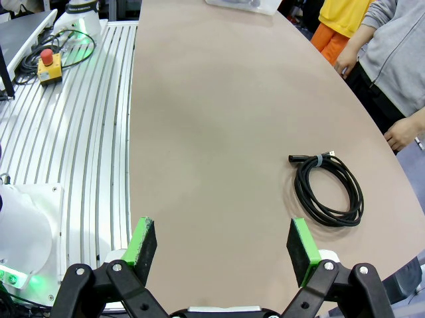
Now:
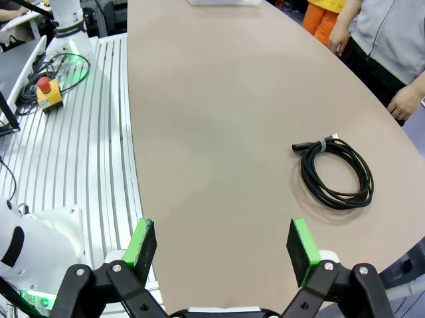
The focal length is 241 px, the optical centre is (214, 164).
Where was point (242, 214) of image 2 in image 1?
[230, 217]
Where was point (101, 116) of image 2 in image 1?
[99, 98]
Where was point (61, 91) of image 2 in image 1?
[62, 66]
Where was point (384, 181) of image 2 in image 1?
[373, 205]
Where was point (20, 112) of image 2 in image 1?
[18, 81]
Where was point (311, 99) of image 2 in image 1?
[311, 114]
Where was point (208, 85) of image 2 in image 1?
[212, 83]
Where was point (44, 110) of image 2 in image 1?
[42, 83]
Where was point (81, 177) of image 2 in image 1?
[68, 156]
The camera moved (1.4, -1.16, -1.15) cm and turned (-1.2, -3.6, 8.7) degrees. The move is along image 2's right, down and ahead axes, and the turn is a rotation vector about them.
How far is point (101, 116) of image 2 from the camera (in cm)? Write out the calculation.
Same point in image 1: (99, 98)
Lens distortion: too large to triangulate
Depth by eye ≈ 62.1 cm
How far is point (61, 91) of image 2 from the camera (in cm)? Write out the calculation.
Same point in image 1: (62, 66)
Lens distortion: too large to triangulate
Depth by eye ≈ 66.5 cm
